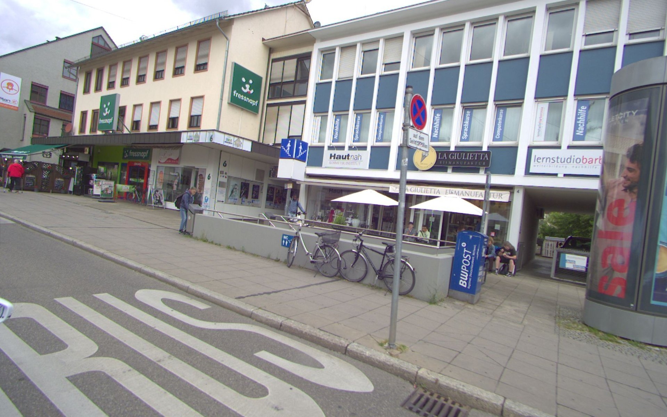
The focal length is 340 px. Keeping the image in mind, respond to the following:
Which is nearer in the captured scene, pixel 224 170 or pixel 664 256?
pixel 664 256

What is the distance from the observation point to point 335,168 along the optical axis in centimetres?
1658

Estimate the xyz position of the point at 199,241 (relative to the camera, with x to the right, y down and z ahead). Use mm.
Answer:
(-4001, 667, 10127)

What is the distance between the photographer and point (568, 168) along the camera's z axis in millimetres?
11474

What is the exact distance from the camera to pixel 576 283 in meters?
11.9

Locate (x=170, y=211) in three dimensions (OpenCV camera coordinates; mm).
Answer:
(-8556, -332, 17822)

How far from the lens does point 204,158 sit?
57.2ft

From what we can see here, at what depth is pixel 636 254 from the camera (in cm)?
597

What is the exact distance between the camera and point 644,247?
588cm

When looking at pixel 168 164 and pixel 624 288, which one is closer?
pixel 624 288

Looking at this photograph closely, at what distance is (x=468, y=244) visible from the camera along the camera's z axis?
7060 millimetres

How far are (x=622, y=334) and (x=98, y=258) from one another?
32.8ft

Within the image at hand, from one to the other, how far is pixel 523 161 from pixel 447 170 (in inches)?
104

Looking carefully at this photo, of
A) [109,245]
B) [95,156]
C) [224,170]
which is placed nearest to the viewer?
[109,245]

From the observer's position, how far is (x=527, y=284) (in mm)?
10742

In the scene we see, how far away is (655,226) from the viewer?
5826 millimetres

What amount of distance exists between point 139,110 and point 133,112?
0.67 metres

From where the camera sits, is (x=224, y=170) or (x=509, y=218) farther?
(x=224, y=170)

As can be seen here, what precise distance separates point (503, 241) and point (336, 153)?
325 inches

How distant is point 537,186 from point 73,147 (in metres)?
31.2

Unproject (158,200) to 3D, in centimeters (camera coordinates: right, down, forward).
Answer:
(-958, -92, 1863)

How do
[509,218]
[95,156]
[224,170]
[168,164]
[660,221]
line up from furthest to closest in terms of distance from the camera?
[95,156], [168,164], [224,170], [509,218], [660,221]

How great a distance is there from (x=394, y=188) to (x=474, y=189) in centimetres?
311
